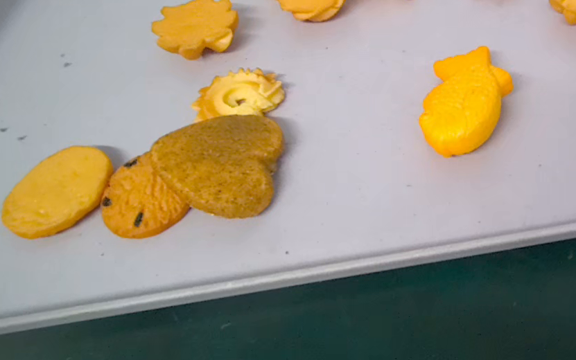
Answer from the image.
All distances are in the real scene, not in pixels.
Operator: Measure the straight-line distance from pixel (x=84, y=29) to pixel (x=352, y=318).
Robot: About 26.0 centimetres.
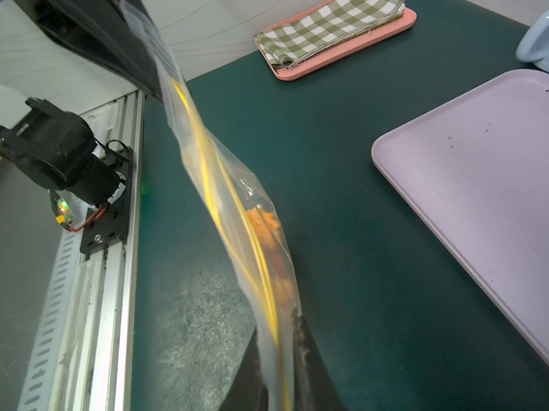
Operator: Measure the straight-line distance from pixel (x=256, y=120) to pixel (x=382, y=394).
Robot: About 40.0 centimetres.
